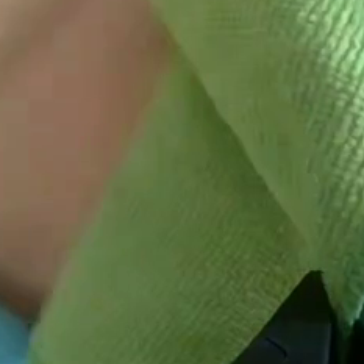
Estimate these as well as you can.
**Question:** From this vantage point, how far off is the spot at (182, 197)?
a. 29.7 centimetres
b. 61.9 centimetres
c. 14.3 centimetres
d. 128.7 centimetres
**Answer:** c. 14.3 centimetres

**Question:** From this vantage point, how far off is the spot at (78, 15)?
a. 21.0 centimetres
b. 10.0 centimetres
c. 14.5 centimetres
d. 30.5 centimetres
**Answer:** c. 14.5 centimetres

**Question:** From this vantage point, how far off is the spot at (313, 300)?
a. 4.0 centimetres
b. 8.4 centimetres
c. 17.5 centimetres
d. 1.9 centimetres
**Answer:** b. 8.4 centimetres

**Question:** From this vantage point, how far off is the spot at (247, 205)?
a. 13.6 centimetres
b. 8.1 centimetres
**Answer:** a. 13.6 centimetres

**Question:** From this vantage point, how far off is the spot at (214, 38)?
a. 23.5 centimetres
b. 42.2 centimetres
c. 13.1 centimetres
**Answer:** c. 13.1 centimetres

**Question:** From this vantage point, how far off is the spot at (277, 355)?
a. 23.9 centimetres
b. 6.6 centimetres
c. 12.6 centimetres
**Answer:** b. 6.6 centimetres

